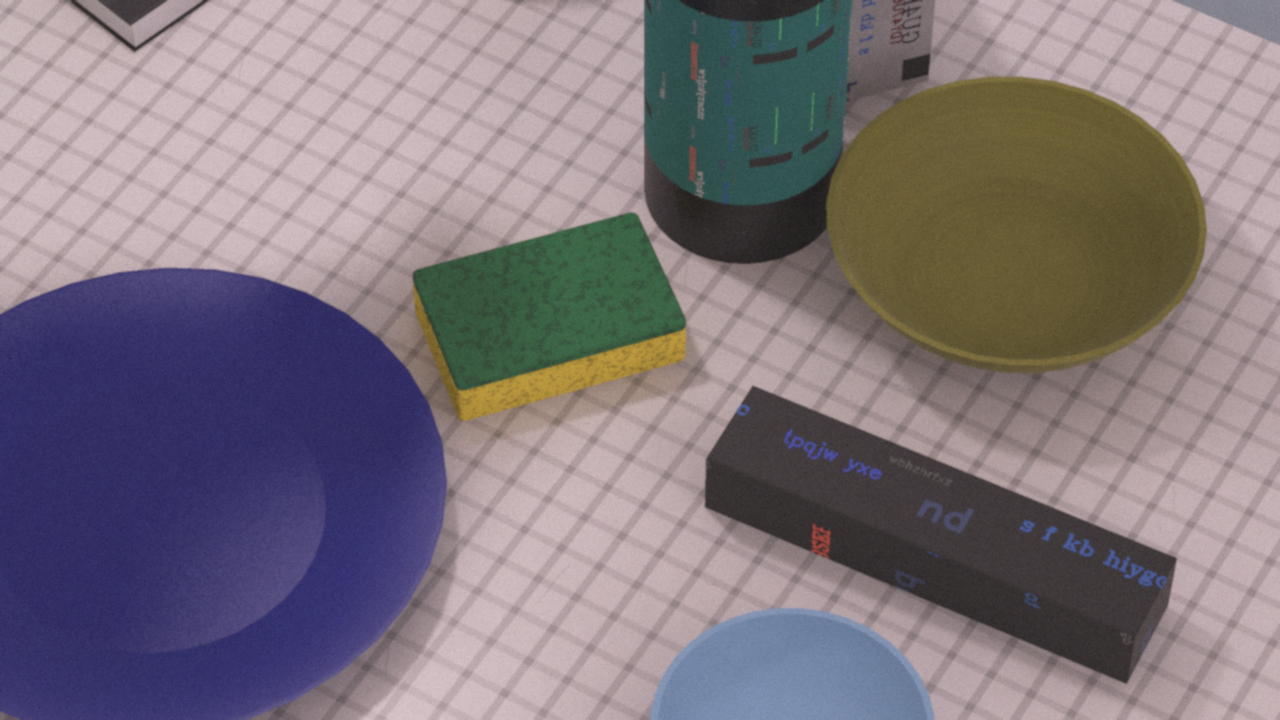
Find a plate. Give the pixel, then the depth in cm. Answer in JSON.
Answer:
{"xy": [201, 496], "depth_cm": 157.5}

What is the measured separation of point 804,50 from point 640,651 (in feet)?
0.846

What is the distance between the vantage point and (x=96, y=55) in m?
1.736

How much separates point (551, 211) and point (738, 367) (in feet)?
0.396

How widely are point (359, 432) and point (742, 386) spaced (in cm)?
16.6

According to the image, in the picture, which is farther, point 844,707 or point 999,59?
point 999,59

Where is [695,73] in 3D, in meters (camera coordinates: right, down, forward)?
(0.023, -0.120, 1.570)

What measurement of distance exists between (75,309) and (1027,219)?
0.420 metres

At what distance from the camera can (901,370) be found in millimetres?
1621

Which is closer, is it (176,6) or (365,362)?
(365,362)

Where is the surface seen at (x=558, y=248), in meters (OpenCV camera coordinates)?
(-0.035, -0.048, 1.627)

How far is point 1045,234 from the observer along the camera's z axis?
1.663 metres

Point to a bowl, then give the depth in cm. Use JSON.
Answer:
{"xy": [1016, 223], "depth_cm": 166.7}

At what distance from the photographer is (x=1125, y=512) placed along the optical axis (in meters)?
1.574

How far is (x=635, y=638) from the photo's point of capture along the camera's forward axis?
1.535m

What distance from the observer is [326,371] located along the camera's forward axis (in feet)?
5.264

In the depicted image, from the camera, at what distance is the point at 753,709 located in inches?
59.41

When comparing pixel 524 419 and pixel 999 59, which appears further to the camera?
pixel 999 59

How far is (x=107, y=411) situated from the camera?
1602 millimetres
